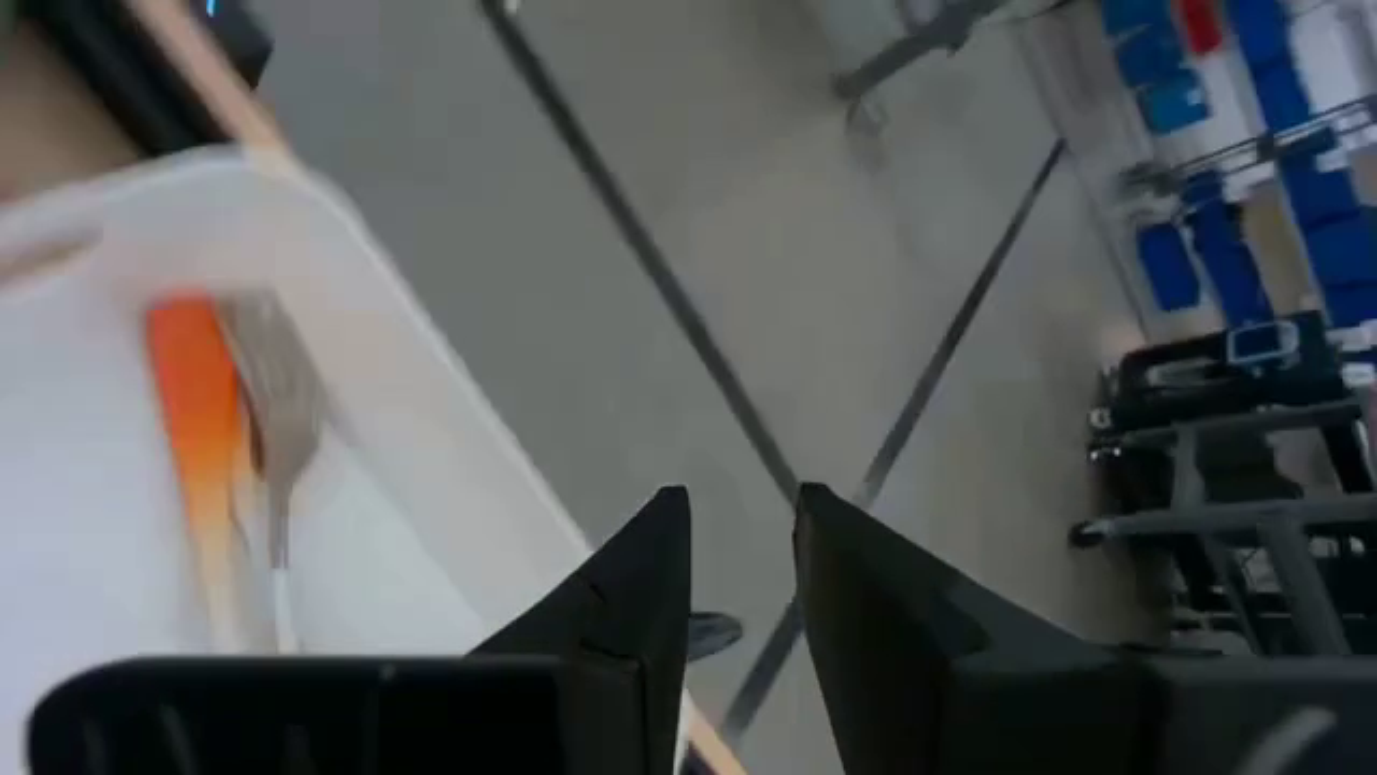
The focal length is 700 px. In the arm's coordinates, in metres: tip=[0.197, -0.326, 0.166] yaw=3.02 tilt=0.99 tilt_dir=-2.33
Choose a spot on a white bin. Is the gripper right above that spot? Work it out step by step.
White bin: pixel (409, 582)
Where the gripper would land: (374, 587)
Gap right in the image ≈ 0.011 m
Gap up in the image ≈ 0.002 m
Image right, in the arm's axes = (cos(yaw), sin(yaw)) = (cos(3.02), sin(3.02)) = (-0.993, 0.121)
Image up, in the arm's axes = (-sin(yaw), cos(yaw)) = (-0.121, -0.993)
Move = gap right × image right + gap up × image up = 0.011 × (-0.993, 0.121) + 0.002 × (-0.121, -0.993) = (-0.011, -0.001) m
Goal = tip + move = (0.197, -0.326) + (-0.011, -0.001) = (0.186, -0.327) m
Distance to move = √((-0.011)² + (-0.001)²) = 0.011 m
Lined up (within 0.02 m)? 0.011 < 0.02, so yes
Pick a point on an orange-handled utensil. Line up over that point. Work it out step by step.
Orange-handled utensil: pixel (205, 466)
Where the gripper would land: (374, 587)
Gap right in the image ≈ -0.054 m
Gap up in the image ≈ 0.030 m
Image right, in the arm's axes = (cos(yaw), sin(yaw)) = (cos(3.02), sin(3.02)) = (-0.993, 0.121)
Image up, in the arm's axes = (-sin(yaw), cos(yaw)) = (-0.121, -0.993)
Move = gap right × image right + gap up × image up = -0.054 × (-0.993, 0.121) + 0.030 × (-0.121, -0.993) = (0.050, -0.036) m
Goal = tip + move = (0.197, -0.326) + (0.050, -0.036) = (0.247, -0.362) m
Distance to move = √(0.050² + (-0.036)²) = 0.062 m
Lined up before the move (within 0.02 m)? 0.062 ≥ 0.02, so no
